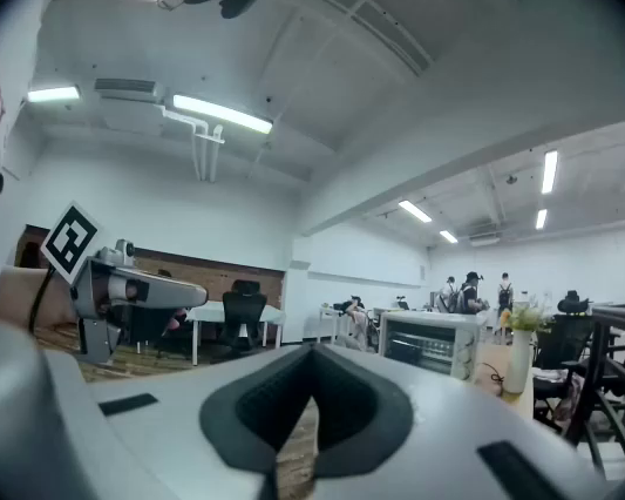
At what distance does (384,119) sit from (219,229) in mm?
2964

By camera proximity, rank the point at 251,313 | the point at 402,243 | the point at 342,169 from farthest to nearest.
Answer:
the point at 402,243
the point at 342,169
the point at 251,313

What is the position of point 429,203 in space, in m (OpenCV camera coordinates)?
(2.988, -1.206, 3.979)

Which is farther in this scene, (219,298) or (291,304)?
(291,304)

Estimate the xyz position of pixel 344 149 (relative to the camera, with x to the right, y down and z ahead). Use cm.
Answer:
(46.7, -150.1, 243.7)

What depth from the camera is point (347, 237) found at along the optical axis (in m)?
4.264

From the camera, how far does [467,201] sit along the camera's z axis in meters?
3.520

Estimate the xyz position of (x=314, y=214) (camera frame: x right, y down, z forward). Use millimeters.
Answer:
(38, -596, 2914)

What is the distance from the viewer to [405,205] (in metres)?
3.246

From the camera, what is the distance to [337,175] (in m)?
2.492

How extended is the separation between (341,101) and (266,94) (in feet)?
3.255

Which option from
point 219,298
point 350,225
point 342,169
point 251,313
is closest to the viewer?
point 251,313

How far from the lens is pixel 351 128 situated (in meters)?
2.348

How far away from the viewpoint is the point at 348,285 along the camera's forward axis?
4.171 m

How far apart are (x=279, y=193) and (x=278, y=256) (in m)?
1.298

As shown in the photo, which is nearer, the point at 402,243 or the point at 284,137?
the point at 284,137

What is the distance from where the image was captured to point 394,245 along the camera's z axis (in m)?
5.111

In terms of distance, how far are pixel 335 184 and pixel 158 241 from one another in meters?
2.939

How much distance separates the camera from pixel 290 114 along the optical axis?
87.70 inches

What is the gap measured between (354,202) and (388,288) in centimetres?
367.8

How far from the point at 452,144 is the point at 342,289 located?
3500mm

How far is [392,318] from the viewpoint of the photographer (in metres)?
0.708

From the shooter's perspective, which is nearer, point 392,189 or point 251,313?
point 392,189
